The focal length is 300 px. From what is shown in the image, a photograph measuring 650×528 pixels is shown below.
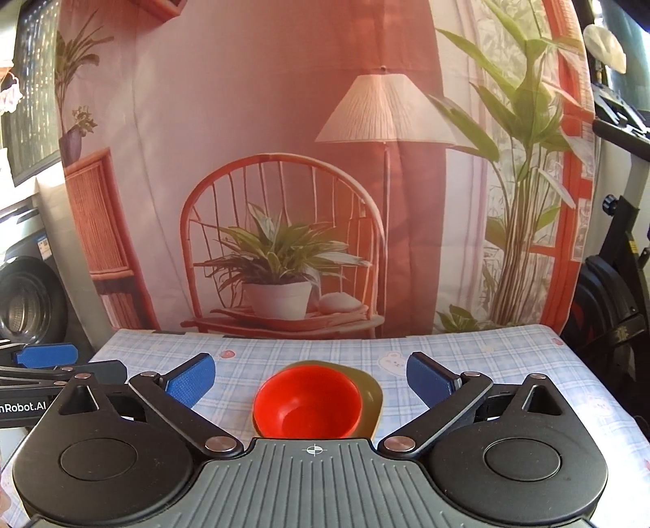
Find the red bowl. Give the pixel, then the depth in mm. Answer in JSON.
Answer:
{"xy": [307, 402], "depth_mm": 363}

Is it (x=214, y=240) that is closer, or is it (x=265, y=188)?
(x=265, y=188)

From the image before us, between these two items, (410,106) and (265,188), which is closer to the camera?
(410,106)

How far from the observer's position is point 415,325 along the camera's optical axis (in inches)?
25.65

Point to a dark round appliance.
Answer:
(24, 308)

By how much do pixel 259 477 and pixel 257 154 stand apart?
531 millimetres

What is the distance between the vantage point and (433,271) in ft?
1.92

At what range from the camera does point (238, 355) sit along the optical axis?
523 millimetres

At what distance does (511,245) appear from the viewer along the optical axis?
528 millimetres

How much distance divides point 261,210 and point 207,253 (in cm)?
15.1

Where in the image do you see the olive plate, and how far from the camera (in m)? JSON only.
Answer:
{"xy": [371, 396], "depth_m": 0.369}

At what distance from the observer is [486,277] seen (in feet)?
1.87

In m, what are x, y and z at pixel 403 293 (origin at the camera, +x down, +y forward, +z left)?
(0.021, 0.620, -0.192)

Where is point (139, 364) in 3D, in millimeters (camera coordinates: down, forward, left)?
(156, 505, 332)

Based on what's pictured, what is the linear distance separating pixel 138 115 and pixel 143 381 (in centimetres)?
61.3

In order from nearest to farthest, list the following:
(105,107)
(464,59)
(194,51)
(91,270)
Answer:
(464,59) < (194,51) < (105,107) < (91,270)

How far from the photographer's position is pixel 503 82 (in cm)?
38.3

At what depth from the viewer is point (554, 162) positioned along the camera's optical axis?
433 millimetres

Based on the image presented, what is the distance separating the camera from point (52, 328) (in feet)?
3.28

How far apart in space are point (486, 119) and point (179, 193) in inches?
23.73
